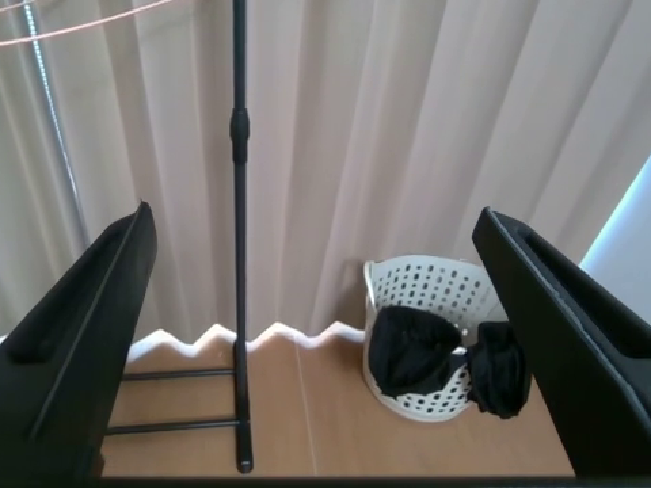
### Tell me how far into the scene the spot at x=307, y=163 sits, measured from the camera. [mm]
1067 mm

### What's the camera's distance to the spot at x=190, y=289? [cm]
121.0 cm

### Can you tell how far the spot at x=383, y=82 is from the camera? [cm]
94.7 cm

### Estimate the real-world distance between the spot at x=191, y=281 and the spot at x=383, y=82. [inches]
28.1 in

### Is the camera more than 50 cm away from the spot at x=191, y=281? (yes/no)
Yes

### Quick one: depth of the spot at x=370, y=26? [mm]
851 mm

